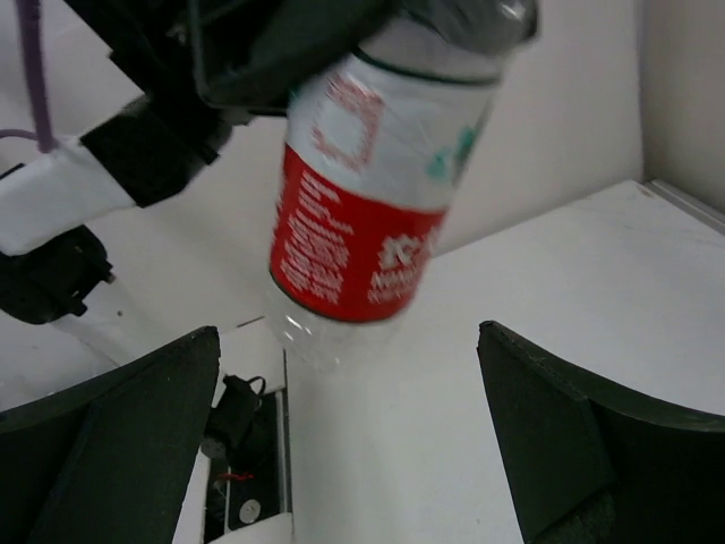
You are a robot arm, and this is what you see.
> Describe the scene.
A black and white robot arm holds a container with a red and white label above a white surface. Two dark gripper fingers show at the bottom corners, and some dark equipment is visible at the left. The background is plain and pale.
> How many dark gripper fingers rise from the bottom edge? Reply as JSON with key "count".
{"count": 2}
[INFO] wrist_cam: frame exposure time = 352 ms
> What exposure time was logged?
352 ms
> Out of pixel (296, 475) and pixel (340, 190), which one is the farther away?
pixel (296, 475)
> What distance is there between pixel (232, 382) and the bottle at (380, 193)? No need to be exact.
0.50 m
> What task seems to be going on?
A robot arm holding up a bottle-like container
